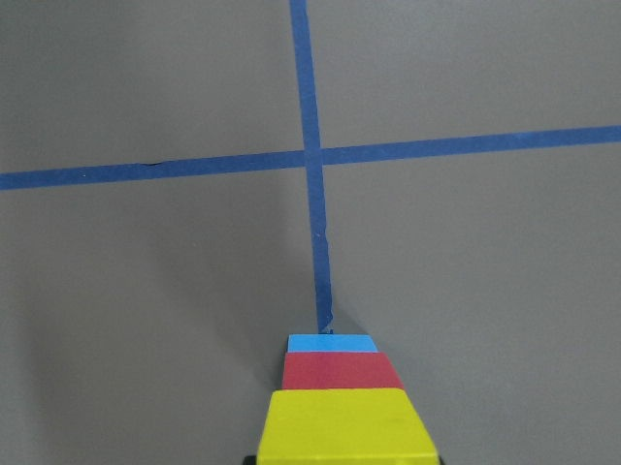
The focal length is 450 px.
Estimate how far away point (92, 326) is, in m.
0.276
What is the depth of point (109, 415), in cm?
28.1
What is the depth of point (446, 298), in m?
0.277
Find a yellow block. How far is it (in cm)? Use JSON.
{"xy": [331, 426], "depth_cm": 14.5}
